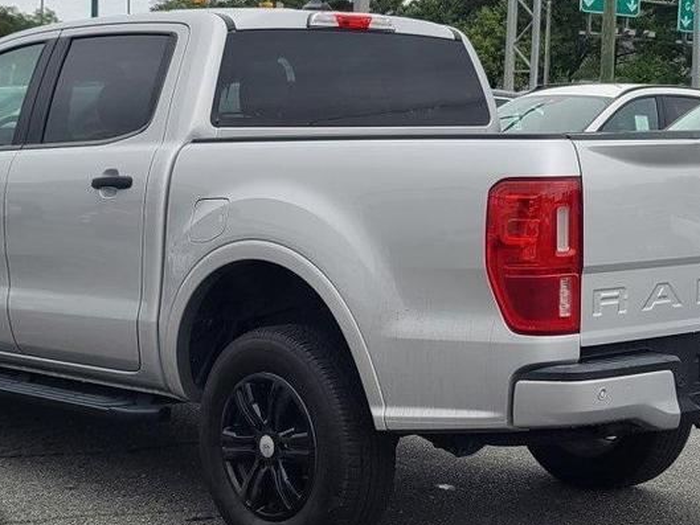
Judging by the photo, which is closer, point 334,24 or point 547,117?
point 334,24

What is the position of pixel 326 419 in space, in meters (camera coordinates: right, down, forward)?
(-0.08, 0.50, 4.65)

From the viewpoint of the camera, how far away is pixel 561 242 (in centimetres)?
425

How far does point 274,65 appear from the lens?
5728 millimetres

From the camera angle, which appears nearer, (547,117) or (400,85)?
(400,85)

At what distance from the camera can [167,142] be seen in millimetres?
5391

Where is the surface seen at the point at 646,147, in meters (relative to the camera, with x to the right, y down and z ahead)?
(0.89, -0.35, 4.45)

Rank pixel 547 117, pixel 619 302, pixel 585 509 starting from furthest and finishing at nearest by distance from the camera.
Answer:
pixel 547 117 > pixel 585 509 > pixel 619 302

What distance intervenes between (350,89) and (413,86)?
352mm

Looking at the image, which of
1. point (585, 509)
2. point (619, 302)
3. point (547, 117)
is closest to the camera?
point (619, 302)

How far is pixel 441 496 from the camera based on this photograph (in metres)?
5.83

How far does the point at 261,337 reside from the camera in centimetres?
490

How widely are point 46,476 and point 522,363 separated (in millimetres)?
2526

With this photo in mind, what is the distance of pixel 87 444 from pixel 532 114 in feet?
29.6

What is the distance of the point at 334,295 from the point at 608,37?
24.0m

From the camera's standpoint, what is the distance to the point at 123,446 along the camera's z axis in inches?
261

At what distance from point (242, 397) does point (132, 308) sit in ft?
2.14

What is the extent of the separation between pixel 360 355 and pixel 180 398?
1.10m

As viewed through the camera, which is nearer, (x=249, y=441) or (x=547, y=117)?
(x=249, y=441)

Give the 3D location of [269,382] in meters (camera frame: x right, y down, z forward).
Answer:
(-0.27, 0.40, 4.92)

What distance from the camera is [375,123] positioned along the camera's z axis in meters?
5.96

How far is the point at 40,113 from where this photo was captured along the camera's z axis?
19.7 ft

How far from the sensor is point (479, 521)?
216 inches
